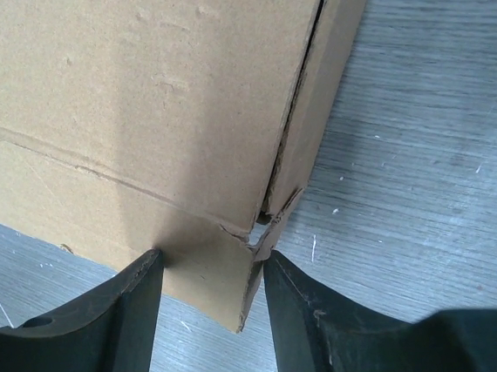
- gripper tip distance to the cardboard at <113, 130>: 6.5 centimeters
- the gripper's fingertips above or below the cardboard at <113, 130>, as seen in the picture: below
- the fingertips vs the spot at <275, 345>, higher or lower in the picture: higher
